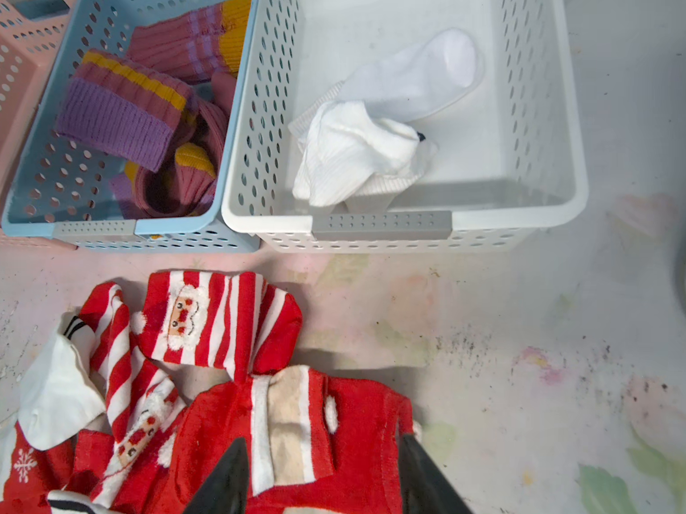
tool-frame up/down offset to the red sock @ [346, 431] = 107 millimetres down
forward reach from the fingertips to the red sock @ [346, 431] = 89 millimetres
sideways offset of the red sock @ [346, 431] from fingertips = 22 millimetres to the right
